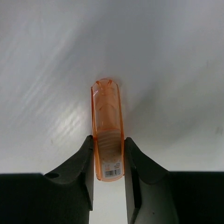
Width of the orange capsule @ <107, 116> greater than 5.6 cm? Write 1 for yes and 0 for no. 0
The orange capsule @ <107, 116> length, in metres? 0.078 m
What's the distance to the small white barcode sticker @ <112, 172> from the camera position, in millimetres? 140 mm
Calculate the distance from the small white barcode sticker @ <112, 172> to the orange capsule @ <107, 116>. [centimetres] 4.4 cm
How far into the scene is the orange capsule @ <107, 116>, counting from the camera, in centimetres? 13.1 cm
